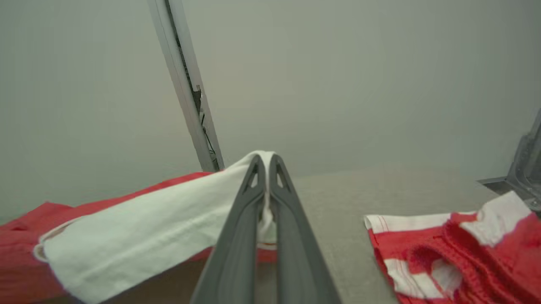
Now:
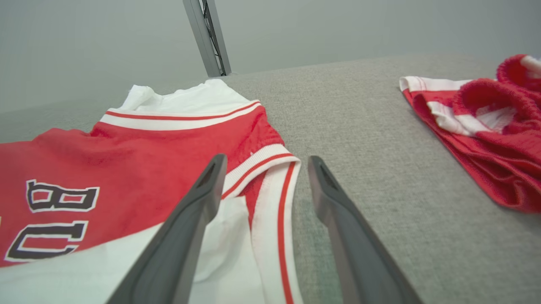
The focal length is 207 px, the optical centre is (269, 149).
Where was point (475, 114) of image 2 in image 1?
[430, 269]
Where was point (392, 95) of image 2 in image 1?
[358, 234]
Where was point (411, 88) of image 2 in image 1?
[374, 230]
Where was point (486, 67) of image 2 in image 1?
[447, 189]
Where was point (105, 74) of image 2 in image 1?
[108, 171]
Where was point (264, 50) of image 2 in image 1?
[255, 149]
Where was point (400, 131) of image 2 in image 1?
[363, 288]
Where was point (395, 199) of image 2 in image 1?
out of view
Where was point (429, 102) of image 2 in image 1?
[386, 260]
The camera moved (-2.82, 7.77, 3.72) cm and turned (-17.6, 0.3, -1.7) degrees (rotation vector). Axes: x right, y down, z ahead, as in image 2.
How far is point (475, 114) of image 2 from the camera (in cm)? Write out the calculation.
In image 1: (430, 269)
Lens distortion: too large to triangulate
Depth by eye ≈ 15.5 cm
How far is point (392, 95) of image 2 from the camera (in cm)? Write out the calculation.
In image 1: (358, 234)
Lens distortion: small
Corrected for the turn = (358, 234) rotated by (17.6, -0.3, 1.7) degrees = (349, 168)
Shift in y = 168 - 95 = 73 px
Pixels from centre = 168 - 149 = 19 px
Depth = (focal length × move down - pixels from centre × move ahead) / shift = (207 × 7.77 - 19 × 3.72) / 73 = (1608.39 - 70.68) / 73 = 1537.71 / 73 = 21.1 cm
